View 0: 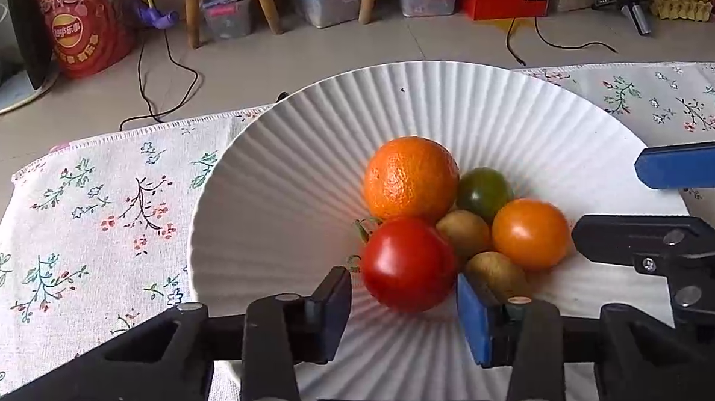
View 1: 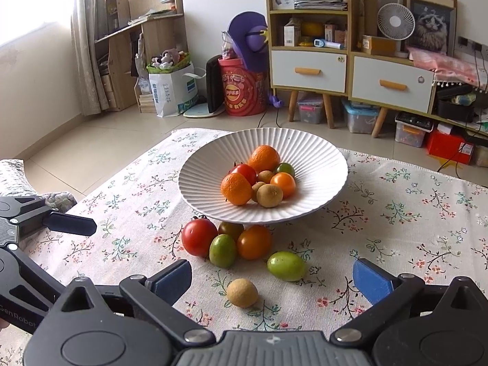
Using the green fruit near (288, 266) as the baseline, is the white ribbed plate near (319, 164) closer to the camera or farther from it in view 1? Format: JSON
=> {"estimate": "farther"}
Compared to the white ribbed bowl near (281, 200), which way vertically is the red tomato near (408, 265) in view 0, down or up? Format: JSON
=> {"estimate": "down"}
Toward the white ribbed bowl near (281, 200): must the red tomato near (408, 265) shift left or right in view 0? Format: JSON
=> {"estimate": "left"}
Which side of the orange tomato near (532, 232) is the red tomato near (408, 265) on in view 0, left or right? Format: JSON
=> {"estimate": "left"}
